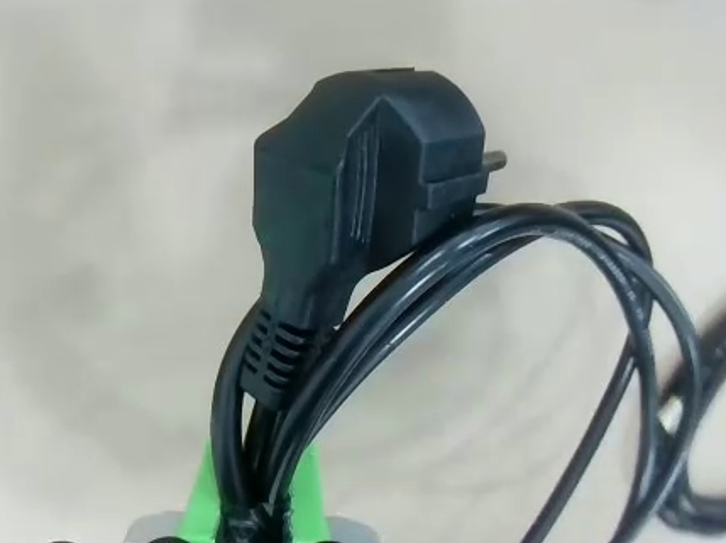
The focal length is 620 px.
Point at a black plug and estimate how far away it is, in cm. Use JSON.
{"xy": [371, 166], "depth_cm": 9.6}
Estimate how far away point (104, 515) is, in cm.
25.3
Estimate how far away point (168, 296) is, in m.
0.214
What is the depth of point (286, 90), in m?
0.188
